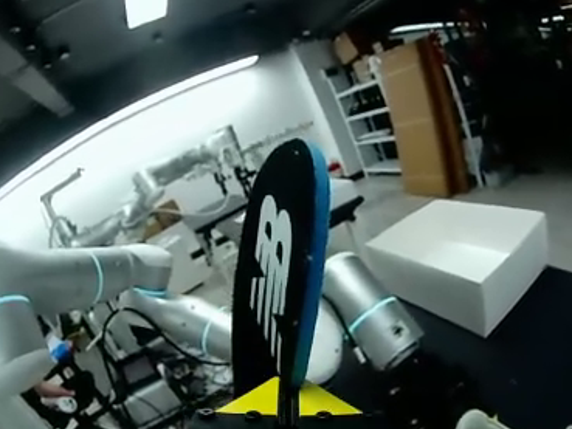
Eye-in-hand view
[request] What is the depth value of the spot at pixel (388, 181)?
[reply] approximately 15.5 ft
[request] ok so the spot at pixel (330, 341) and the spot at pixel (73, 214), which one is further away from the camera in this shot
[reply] the spot at pixel (73, 214)
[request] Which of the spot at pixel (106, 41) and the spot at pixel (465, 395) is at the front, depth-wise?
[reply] the spot at pixel (465, 395)
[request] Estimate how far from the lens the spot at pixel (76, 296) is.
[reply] approximately 1.3 ft
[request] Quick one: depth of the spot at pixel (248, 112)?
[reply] approximately 15.8 ft
